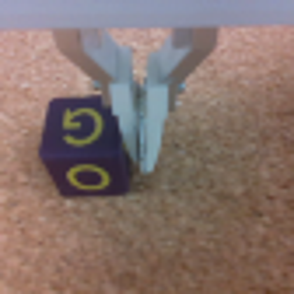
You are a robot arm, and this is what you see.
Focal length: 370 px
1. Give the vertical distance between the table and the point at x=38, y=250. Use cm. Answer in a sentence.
The point at x=38, y=250 is 0.0 centimetres above the table.
